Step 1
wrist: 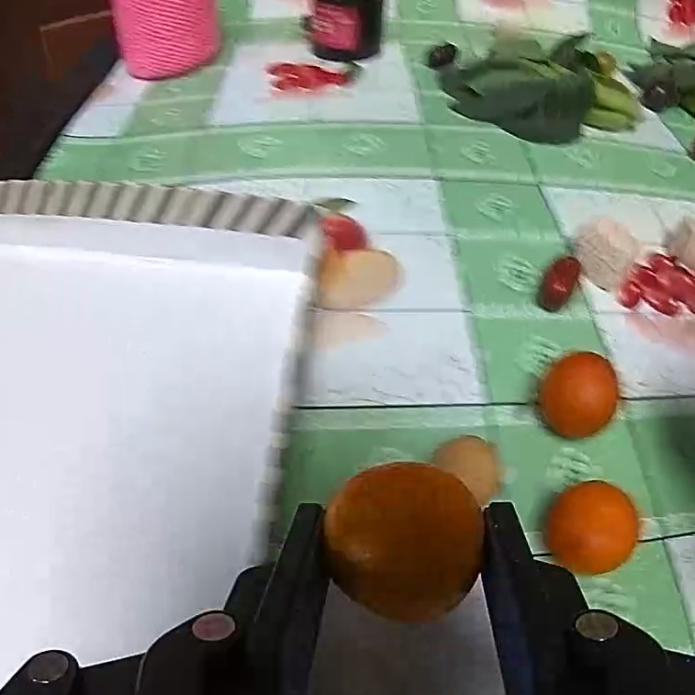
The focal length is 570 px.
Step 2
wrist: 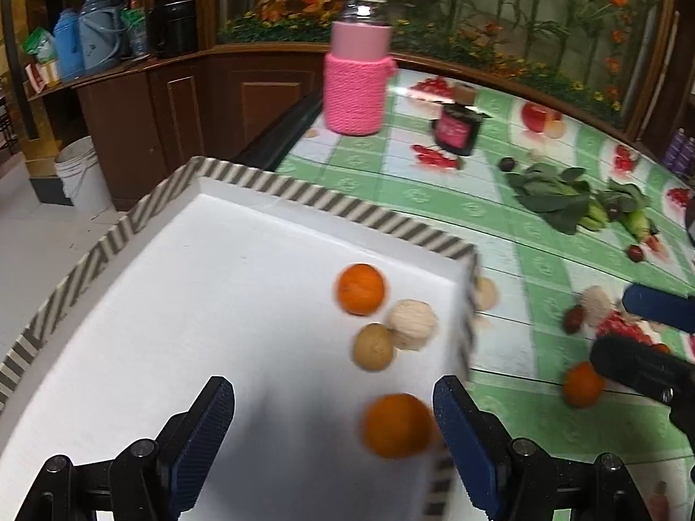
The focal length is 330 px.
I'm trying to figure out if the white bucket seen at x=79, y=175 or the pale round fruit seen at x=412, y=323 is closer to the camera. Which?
The pale round fruit.
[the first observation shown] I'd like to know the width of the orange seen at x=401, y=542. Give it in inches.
Roughly 1.2 in.
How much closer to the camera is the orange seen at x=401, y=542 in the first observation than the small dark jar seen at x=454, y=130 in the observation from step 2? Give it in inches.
10.1 in.
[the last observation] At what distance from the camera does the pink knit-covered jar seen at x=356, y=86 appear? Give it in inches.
Roughly 12.9 in.
